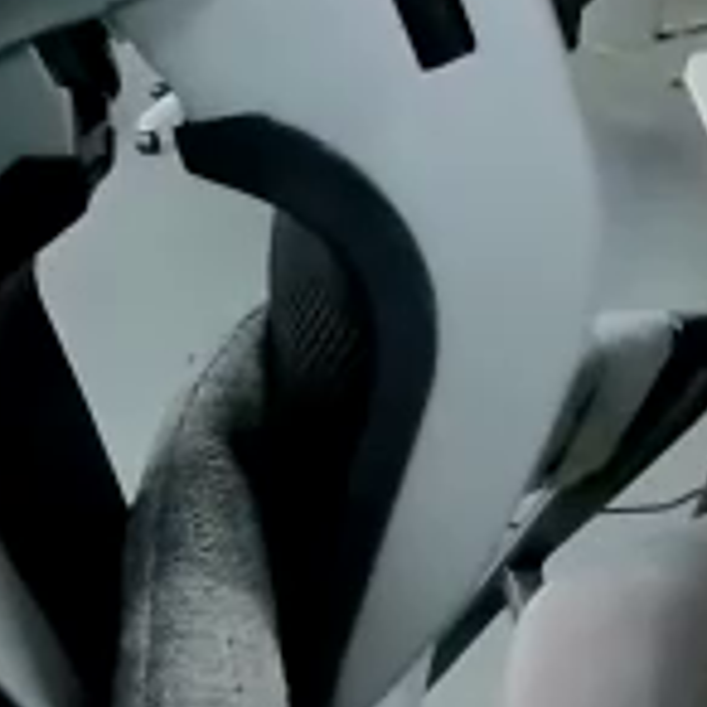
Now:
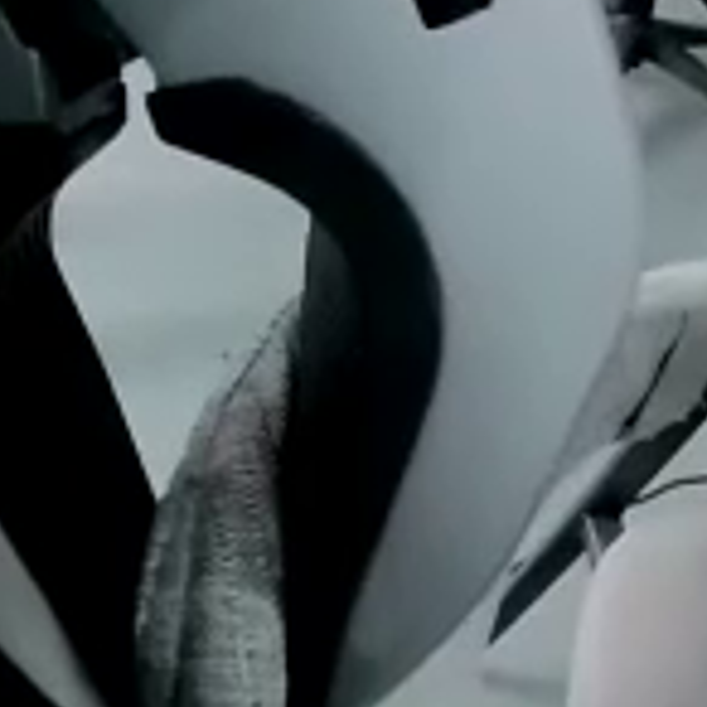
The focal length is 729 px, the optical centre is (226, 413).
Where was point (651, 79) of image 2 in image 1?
hidden
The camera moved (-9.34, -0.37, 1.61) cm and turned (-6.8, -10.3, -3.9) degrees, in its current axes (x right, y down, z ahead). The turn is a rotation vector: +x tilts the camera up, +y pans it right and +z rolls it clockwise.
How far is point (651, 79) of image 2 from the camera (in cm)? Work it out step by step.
Match in image 1: hidden, so can't triangulate
Estimated depth ≈ 142.9 cm
